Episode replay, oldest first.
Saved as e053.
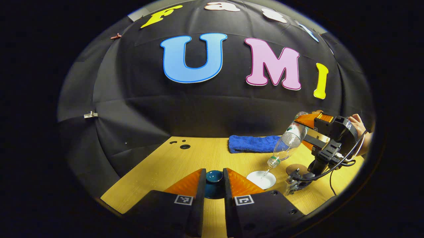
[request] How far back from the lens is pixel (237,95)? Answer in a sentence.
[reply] It's 48.7 centimeters away.
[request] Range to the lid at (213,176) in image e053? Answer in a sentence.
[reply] I'd say 12.0 centimeters.
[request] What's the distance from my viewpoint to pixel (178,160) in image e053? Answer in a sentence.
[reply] I'd estimate 39.7 centimeters.
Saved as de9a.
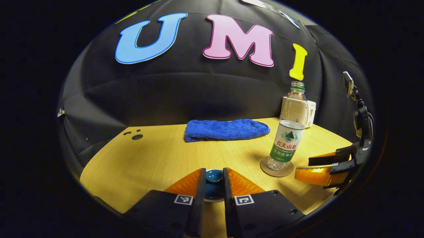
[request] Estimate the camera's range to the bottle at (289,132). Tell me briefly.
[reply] 16.9 centimeters from the camera.
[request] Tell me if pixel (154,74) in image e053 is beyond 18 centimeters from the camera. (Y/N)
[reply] Y.
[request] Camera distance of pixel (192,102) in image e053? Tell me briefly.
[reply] Maybe 50.9 centimeters.
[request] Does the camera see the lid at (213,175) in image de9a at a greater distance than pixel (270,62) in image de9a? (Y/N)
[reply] N.
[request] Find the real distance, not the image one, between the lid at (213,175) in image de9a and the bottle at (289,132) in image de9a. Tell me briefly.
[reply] About 16.4 centimeters apart.
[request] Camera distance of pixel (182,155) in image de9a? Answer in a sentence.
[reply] The camera is 29.0 centimeters from pixel (182,155) in image de9a.
